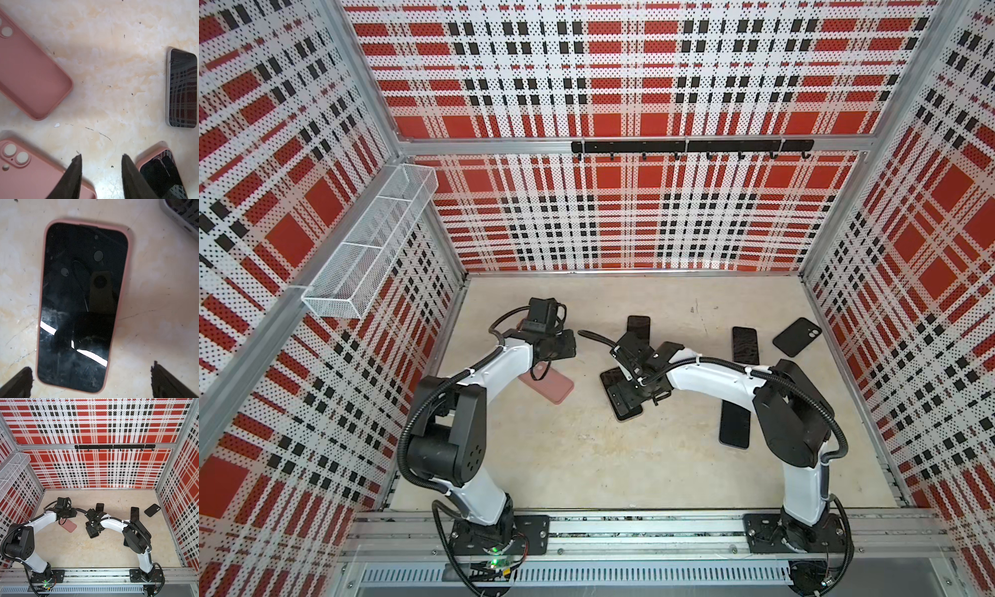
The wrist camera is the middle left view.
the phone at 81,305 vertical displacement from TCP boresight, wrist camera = 4 centimetres up
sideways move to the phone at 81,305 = 1 centimetre to the left
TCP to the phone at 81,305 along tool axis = 4 centimetres
